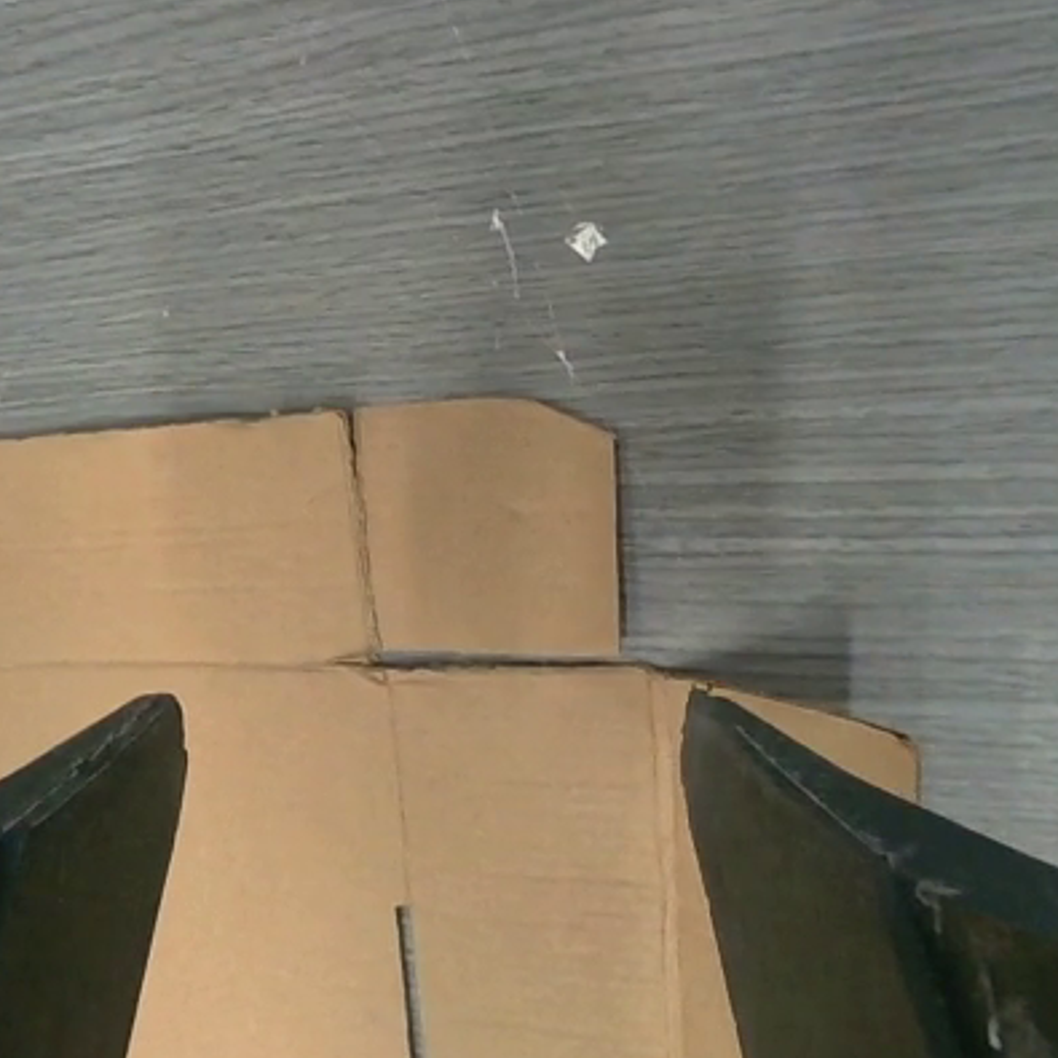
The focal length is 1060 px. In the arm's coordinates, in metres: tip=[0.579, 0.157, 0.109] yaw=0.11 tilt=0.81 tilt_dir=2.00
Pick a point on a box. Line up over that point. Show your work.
Box: at (432, 995)
Where the gripper would land: (553, 621)
Error right in the image ≈ -0.032 m
Error up in the image ≈ -0.095 m
Image right, in the arm's axes = (cos(yaw), sin(yaw)) = (cos(0.11), sin(0.11)) = (0.994, 0.110)
Image up, in the arm's axes = (-sin(yaw), cos(yaw)) = (-0.110, 0.994)
Move = error right × image right + error up × image up = -0.032 × (0.994, 0.110) + (-0.095) × (-0.110, 0.994) = (-0.021, -0.098) m
New position = tip + move = (0.579, 0.157) + (-0.021, -0.098) = (0.558, 0.059) m
Length of the move = √((-0.021)² + (-0.098)²) = 0.100 m
Already lined up (within 0.02 m)? 0.100 ≥ 0.02, so no
